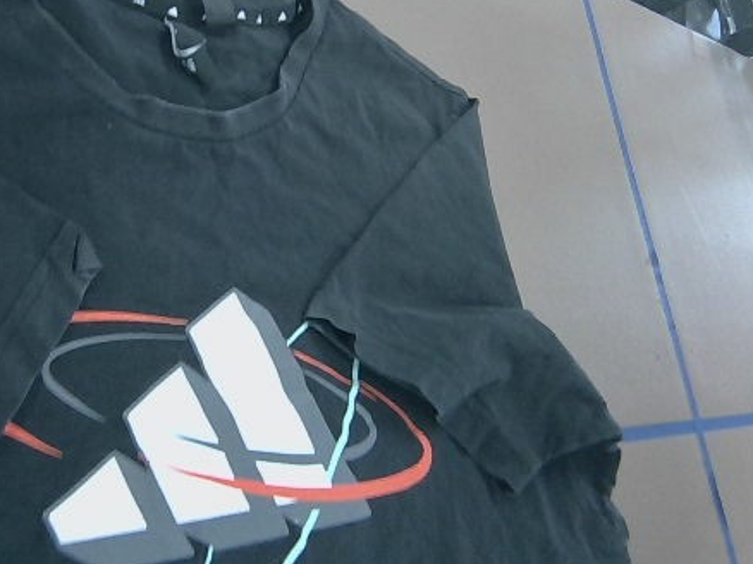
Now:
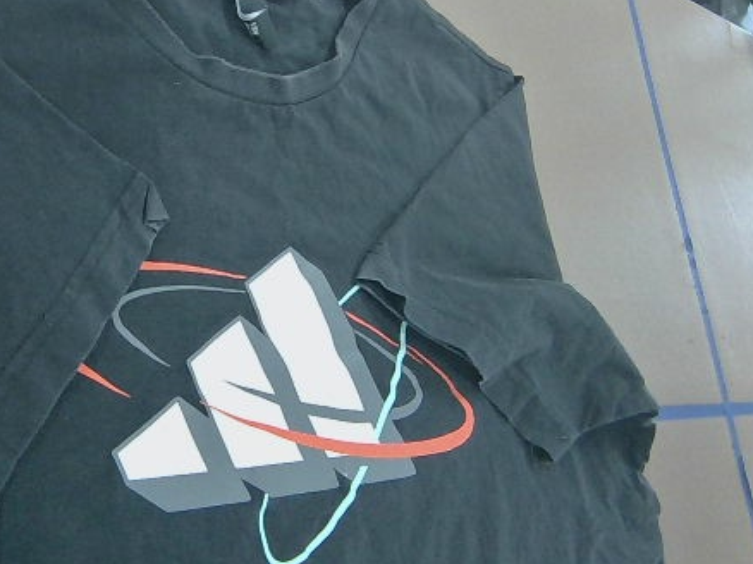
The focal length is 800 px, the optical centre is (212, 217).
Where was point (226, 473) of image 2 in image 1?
[167, 529]
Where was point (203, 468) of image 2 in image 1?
[143, 525]
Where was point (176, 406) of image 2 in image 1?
[112, 461]
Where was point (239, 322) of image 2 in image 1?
[180, 369]
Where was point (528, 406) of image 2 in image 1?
[488, 438]
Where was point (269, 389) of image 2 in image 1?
[212, 437]
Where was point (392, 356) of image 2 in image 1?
[344, 395]
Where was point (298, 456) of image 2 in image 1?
[244, 505]
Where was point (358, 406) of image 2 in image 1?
[308, 449]
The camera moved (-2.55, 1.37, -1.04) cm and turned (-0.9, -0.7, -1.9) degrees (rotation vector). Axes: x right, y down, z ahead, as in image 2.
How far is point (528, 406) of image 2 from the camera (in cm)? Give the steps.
Match in image 1: (488, 438)
Lens distortion: small
Corrected for the turn = (488, 438) rotated by (0.9, 0.7, 1.9) degrees = (490, 435)
Disparity in x = 490 − 528 = -38 px
Pixels from centre = 490 − 212 = 278 px
Depth = (focal length × move right − pixels from centre × move ahead) / disparity = (800 × (-2.55) − 278 × (-1.04)) / (-38) = (-2040 − (-289.12)) / (-38) = -1750.88 / (-38) = 46.1 cm
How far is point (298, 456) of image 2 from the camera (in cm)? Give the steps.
Match in image 1: (244, 505)
Lens distortion: small
Corrected for the turn = (244, 505) rotated by (0.9, 0.7, 1.9) degrees = (244, 492)
Disparity in x = 244 − 298 = -54 px
Pixels from centre = 244 − 212 = 32 px
Depth = (focal length × move right − pixels from centre × move ahead) / disparity = (800 × (-2.55) − 32 × (-1.04)) / (-54) = (-2040 − (-33.28)) / (-54) = -2006.72 / (-54) = 37.2 cm
